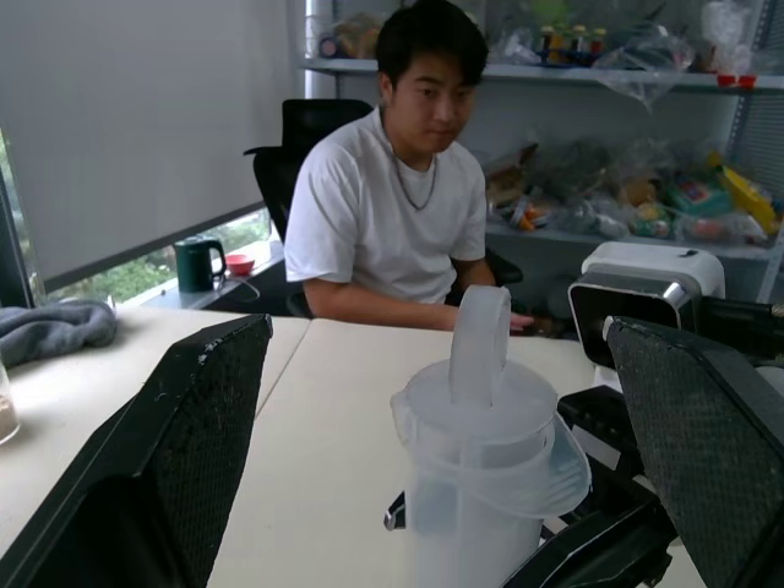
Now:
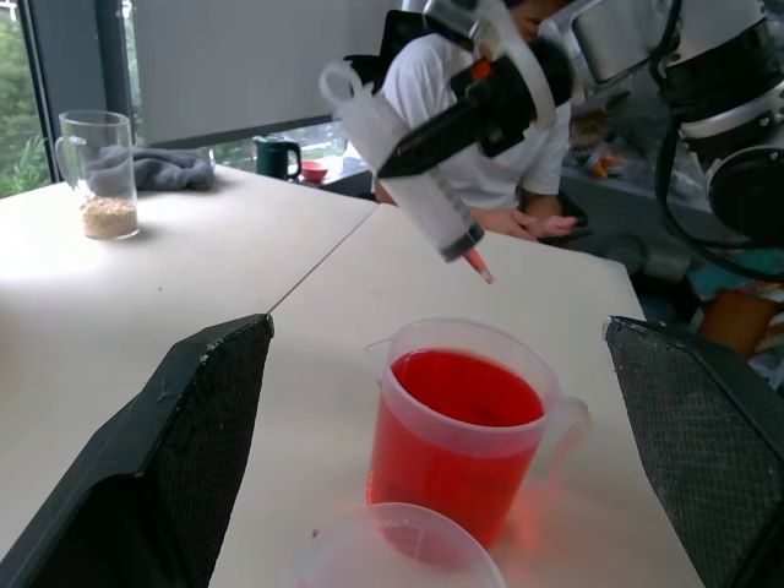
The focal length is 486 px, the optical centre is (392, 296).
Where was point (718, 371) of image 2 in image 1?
on the gripper
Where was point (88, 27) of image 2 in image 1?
out of view
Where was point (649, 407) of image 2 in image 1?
on the gripper
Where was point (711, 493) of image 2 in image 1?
on the gripper
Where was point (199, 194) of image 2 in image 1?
[98, 352]
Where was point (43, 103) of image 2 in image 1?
out of view
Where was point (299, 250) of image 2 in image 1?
hidden
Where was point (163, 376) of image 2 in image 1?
on the gripper
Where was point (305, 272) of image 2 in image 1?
hidden
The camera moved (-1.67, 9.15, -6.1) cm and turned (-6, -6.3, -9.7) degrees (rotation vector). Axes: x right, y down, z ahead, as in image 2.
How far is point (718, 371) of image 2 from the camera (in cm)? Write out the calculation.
Match in image 1: it moves with the camera, so can't triangulate
Depth ≈ 6.8 cm
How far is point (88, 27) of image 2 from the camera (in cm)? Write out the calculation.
Match in image 1: out of view, so can't triangulate
Depth ≈ 85.8 cm
